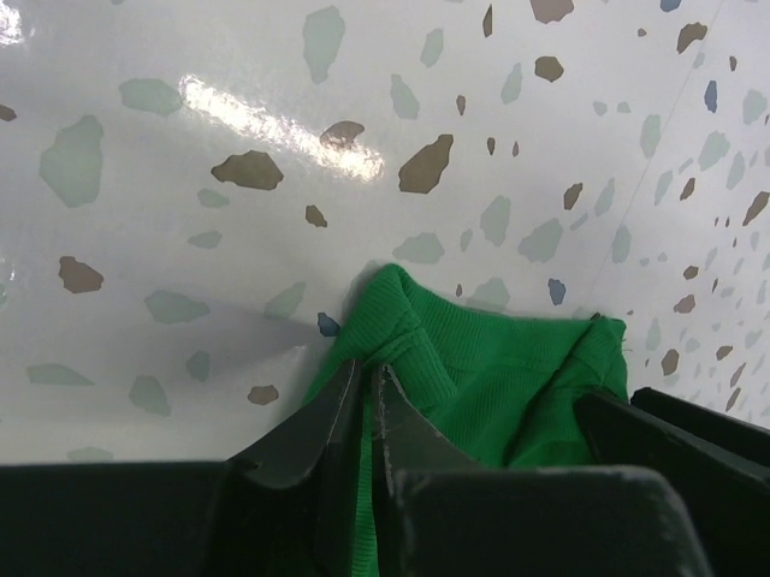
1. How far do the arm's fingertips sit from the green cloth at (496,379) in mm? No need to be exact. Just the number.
74
